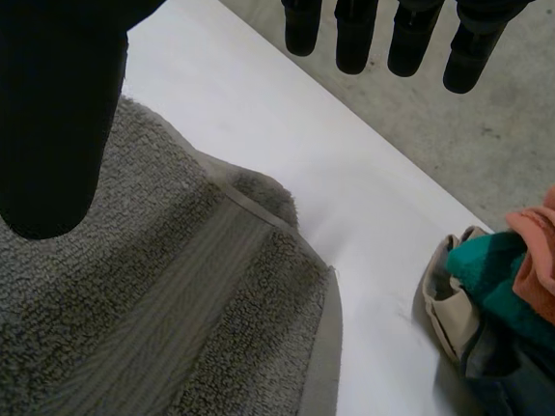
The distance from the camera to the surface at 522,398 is 19.5 cm.
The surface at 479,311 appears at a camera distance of 26.1 cm.
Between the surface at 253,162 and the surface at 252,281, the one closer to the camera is the surface at 252,281.
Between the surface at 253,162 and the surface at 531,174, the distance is 46.2 cm.
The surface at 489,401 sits 20.2 cm from the camera.
